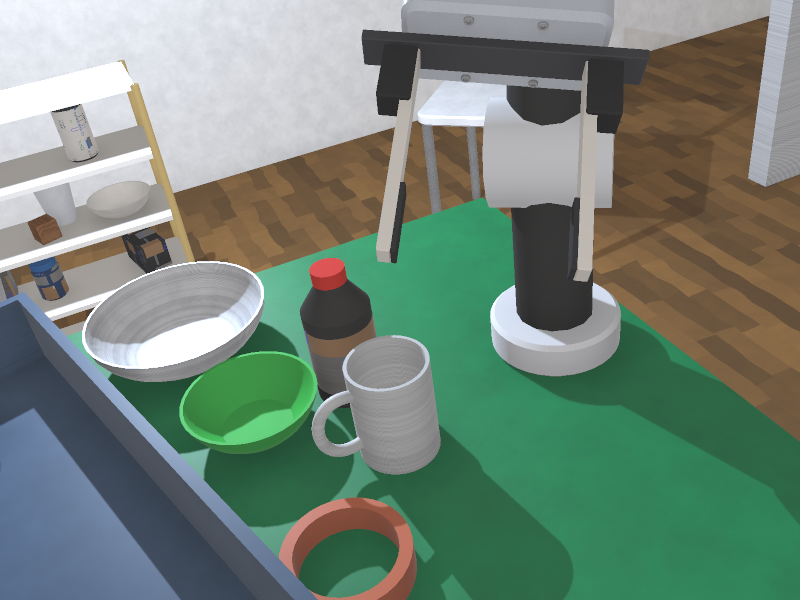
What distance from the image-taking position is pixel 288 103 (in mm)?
3061

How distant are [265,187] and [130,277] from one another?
1.129m

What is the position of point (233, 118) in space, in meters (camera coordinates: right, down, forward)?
(-0.625, -0.681, 3.000)

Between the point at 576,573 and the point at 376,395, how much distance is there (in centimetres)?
18.7

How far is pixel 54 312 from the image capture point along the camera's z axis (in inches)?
72.22

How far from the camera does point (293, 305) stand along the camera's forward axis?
0.864 m

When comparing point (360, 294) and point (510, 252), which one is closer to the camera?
point (360, 294)

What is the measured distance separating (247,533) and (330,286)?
22.1 cm

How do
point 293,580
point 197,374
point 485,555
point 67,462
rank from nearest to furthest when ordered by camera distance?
point 293,580 → point 485,555 → point 67,462 → point 197,374

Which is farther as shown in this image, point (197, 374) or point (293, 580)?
point (197, 374)

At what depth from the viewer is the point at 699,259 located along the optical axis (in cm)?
224.0

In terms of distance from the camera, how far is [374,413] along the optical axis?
0.609 metres

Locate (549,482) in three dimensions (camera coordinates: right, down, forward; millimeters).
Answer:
(115, 141, 618)

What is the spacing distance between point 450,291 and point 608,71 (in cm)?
49.1

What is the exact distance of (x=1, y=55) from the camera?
2584 mm

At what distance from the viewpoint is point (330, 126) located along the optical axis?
3179 millimetres

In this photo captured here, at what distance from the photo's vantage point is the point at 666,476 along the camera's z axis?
60.8 cm
